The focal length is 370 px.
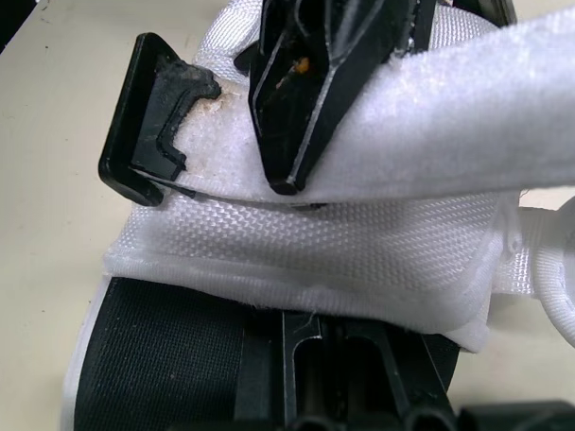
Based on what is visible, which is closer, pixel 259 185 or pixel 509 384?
pixel 259 185

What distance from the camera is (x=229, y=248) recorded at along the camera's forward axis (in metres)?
0.067

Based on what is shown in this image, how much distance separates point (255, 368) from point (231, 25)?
0.074 meters

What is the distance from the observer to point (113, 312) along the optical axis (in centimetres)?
7.3

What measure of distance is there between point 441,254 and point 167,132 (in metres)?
0.055

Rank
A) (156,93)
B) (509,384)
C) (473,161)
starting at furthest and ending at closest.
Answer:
1. (509,384)
2. (156,93)
3. (473,161)

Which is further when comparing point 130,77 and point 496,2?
point 496,2

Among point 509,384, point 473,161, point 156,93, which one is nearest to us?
point 473,161

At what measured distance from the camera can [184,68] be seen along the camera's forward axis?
0.072 meters

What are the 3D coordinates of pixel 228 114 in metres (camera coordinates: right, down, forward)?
(-0.011, -0.019, 0.069)

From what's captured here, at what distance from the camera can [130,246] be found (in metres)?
0.071

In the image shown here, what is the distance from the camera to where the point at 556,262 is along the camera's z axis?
8.7 cm

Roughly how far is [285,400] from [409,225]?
0.036m

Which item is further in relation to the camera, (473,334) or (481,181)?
(473,334)

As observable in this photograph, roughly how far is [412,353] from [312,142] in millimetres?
40

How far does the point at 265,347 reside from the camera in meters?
0.065

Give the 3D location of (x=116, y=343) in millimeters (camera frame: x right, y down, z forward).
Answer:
(-33, 25, 71)

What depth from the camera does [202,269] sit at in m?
0.068

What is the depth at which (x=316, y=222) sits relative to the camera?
0.064 m

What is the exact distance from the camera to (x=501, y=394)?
0.113m

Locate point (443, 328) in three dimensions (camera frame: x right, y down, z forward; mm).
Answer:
(28, 21, 67)
